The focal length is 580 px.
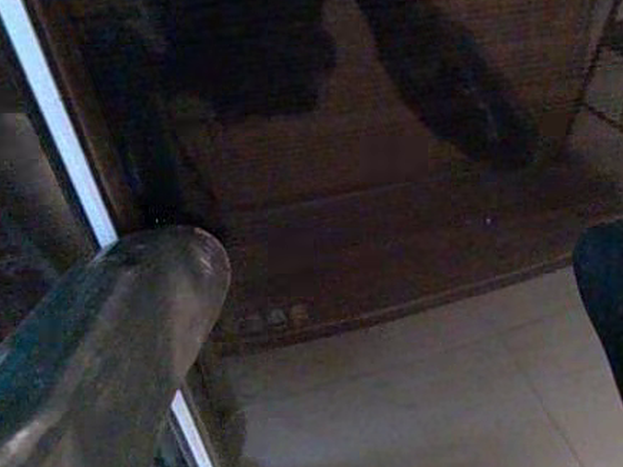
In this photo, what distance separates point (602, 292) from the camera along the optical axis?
8.6 cm

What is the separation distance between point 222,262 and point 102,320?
1.33 inches

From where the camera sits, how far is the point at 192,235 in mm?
96

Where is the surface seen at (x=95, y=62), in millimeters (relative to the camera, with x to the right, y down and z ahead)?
(-35, -28, 94)

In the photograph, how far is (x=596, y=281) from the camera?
0.088 metres

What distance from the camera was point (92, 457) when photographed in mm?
62

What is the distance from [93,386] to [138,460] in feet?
0.047

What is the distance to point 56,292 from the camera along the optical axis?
0.077 meters

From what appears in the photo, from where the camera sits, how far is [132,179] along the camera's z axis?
108 mm

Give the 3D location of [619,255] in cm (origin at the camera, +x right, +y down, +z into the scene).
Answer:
(4.6, 0.3, 8.2)

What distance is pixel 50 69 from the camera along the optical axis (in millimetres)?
93

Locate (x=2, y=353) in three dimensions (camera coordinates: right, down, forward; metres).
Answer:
(-0.033, 0.013, 0.066)

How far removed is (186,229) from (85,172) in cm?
2.2

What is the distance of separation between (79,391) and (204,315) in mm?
34

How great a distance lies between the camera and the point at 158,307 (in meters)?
0.078

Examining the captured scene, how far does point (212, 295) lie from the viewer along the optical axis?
0.324 ft
